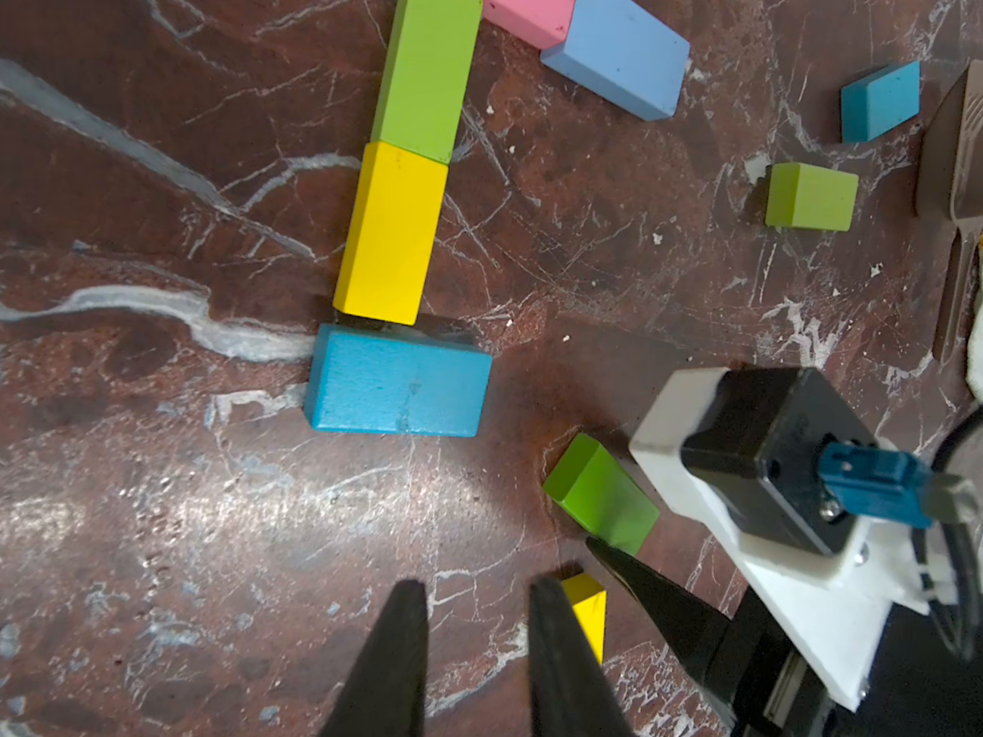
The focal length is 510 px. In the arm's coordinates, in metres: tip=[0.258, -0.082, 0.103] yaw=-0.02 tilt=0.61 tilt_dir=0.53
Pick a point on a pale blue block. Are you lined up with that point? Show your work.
Pale blue block: pixel (617, 48)
Where the gripper would land if lowered straight down: (338, 434)
Offset right in the image: about 0.103 m
Offset up in the image: about 0.127 m
Image right, in the arm's axes = (cos(yaw), sin(yaw)) = (cos(-0.02), sin(-0.02)) = (1.000, -0.020)
Image up, in the arm's axes = (-sin(yaw), cos(yaw)) = (0.020, 1.000)
Move = offset right * image right + offset up * image up = 0.103 * (1.000, -0.020) + 0.127 * (0.020, 1.000) = (0.106, 0.125) m
New position = tip + move = (0.258, -0.082) + (0.106, 0.125) = (0.364, 0.043) m
Distance to move = sqrt(0.106^2 + 0.125^2) = 0.164 m
Lined up (within 0.02 m)? 0.164 >= 0.02, so no
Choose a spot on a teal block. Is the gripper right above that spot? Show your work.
Teal block: pixel (399, 381)
Where the gripper would land if lowered straight down: (338, 434)
Offset right in the image: about 0.017 m
Offset up in the image: about 0.019 m
Image right, in the arm's axes = (cos(yaw), sin(yaw)) = (cos(-0.02), sin(-0.02)) = (1.000, -0.020)
Image up, in the arm's axes = (-sin(yaw), cos(yaw)) = (0.020, 1.000)
Move = offset right * image right + offset up * image up = 0.017 * (1.000, -0.020) + 0.019 * (0.020, 1.000) = (0.017, 0.019) m
New position = tip + move = (0.258, -0.082) + (0.017, 0.019) = (0.275, -0.063) m
Distance to move = sqrt(0.017^2 + 0.019^2) = 0.025 m
Lined up (within 0.02 m)? 0.025 >= 0.02, so no
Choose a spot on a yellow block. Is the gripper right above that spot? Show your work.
Yellow block: pixel (391, 231)
Where the gripper would land if lowered straight down: (338, 434)
Offset right in the image: about 0.015 m
Offset up in the image: about 0.064 m
Image right, in the arm's axes = (cos(yaw), sin(yaw)) = (cos(-0.02), sin(-0.02)) = (1.000, -0.020)
Image up, in the arm's axes = (-sin(yaw), cos(yaw)) = (0.020, 1.000)
Move = offset right * image right + offset up * image up = 0.015 * (1.000, -0.020) + 0.064 * (0.020, 1.000) = (0.016, 0.064) m
New position = tip + move = (0.258, -0.082) + (0.016, 0.064) = (0.274, -0.018) m
Distance to move = sqrt(0.016^2 + 0.064^2) = 0.066 m
Lined up (within 0.02 m)? 0.066 >= 0.02, so no
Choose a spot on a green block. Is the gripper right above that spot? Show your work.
Green block: pixel (427, 61)
Where the gripper would land if lowered straight down: (338, 434)
Offset right in the image: about 0.028 m
Offset up in the image: about 0.113 m
Image right, in the arm's axes = (cos(yaw), sin(yaw)) = (cos(-0.02), sin(-0.02)) = (1.000, -0.020)
Image up, in the arm's axes = (-sin(yaw), cos(yaw)) = (0.020, 1.000)
Move = offset right * image right + offset up * image up = 0.028 * (1.000, -0.020) + 0.113 * (0.020, 1.000) = (0.030, 0.112) m
New position = tip + move = (0.258, -0.082) + (0.030, 0.112) = (0.288, 0.030) m
Distance to move = sqrt(0.030^2 + 0.112^2) = 0.116 m
Lined up (within 0.02 m)? 0.116 >= 0.02, so no
